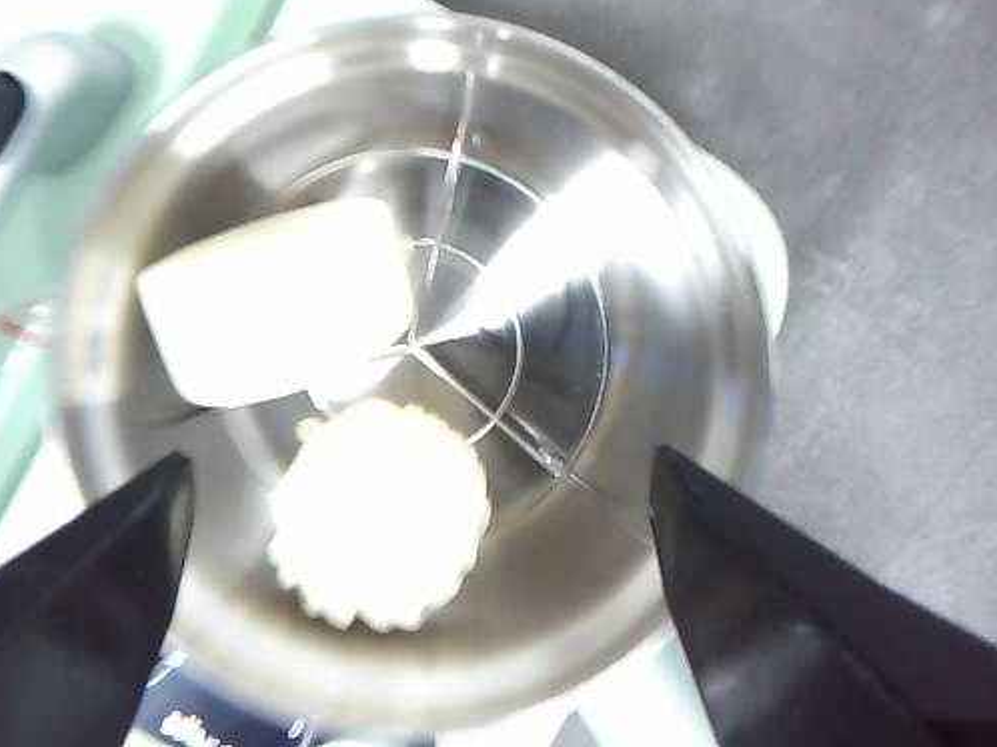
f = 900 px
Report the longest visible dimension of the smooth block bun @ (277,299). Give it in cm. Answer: 6.3 centimeters
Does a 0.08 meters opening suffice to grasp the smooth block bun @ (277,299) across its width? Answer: yes
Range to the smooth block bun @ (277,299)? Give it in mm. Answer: 197 millimeters
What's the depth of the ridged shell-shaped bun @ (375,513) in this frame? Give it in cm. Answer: 21.7 centimeters
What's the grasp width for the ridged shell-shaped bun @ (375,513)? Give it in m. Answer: 0.053 meters
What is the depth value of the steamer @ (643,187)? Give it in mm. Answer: 188 millimeters
